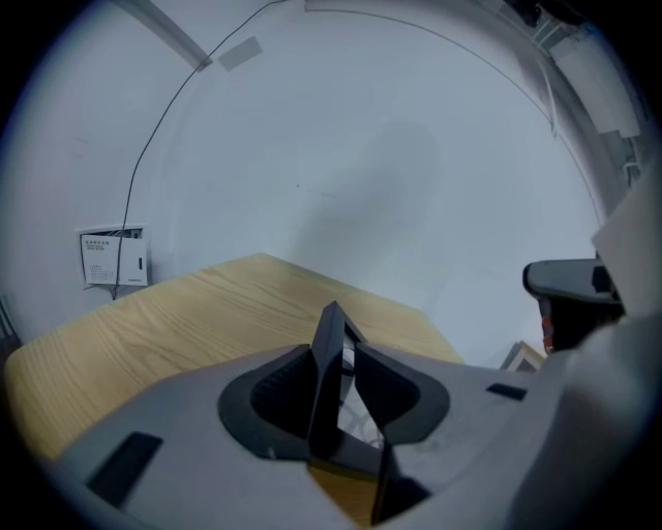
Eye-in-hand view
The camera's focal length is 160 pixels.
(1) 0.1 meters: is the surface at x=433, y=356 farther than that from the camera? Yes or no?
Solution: Yes.
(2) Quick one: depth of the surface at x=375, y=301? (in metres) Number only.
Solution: 0.444
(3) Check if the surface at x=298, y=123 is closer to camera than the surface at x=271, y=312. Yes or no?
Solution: No.
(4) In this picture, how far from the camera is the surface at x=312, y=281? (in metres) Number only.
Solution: 0.428
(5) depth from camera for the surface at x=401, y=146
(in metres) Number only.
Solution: 0.398
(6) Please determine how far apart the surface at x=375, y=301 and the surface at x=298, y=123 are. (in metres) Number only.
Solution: 0.623
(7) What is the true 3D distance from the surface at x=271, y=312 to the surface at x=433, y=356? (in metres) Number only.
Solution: 0.311
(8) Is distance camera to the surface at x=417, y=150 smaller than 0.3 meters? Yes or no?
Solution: No.
